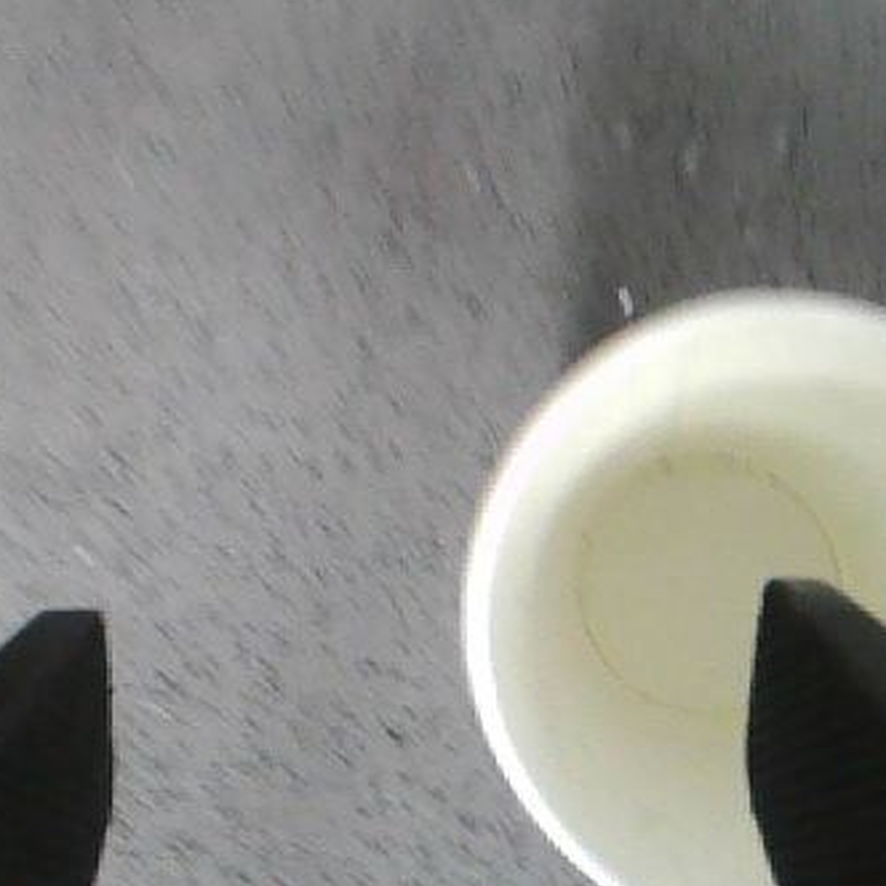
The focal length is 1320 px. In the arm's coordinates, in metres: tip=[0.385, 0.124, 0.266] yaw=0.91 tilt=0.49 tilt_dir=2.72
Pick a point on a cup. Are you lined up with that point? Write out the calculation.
Cup: at (668, 567)
Spot straight below the gripper: (482, 603)
Offset right in the picture ~ 0.034 m
Offset up in the picture ~ 0.001 m
Picture right, in the arm's axes = (cos(yaw), sin(yaw)) = (cos(0.91), sin(0.91)) = (0.614, 0.790)
Picture up, in the arm's axes = (-sin(yaw), cos(yaw)) = (-0.790, 0.614)
Move = offset right * picture right + offset up * picture up = 0.034 * (0.614, 0.790) + 0.001 * (-0.790, 0.614) = (0.020, 0.027) m
Target = tip + move = (0.385, 0.124) + (0.020, 0.027) = (0.405, 0.151) m
Distance to move = sqrt(0.020**2 + 0.027**2) = 0.034 m
Lined up (within 0.02 m)? 0.034 >= 0.02, so no
